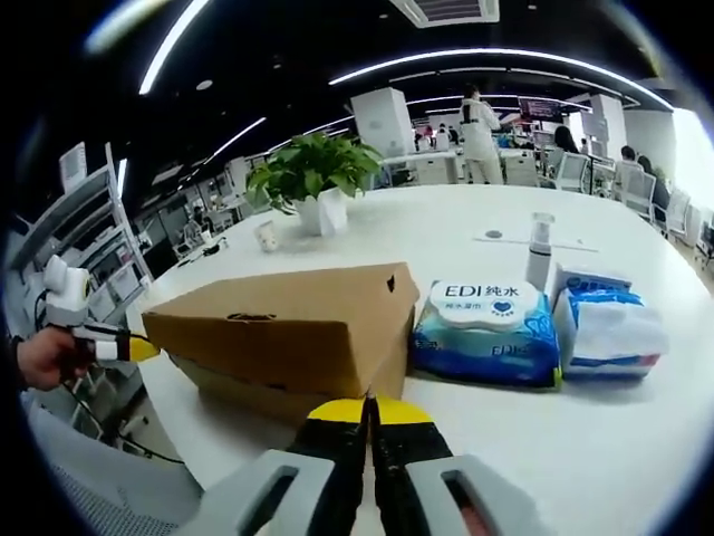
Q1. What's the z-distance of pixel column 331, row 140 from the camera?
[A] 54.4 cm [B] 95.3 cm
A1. A

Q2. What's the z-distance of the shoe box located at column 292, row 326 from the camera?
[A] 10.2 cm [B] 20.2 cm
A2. A

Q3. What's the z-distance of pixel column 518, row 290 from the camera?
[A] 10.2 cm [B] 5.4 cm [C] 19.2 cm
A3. C

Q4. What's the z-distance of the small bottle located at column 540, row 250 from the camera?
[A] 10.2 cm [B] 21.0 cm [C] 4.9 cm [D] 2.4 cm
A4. B

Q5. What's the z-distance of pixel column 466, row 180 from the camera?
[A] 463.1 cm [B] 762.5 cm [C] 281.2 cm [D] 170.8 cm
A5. C

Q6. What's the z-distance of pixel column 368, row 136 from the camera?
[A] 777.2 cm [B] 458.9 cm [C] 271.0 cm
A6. B

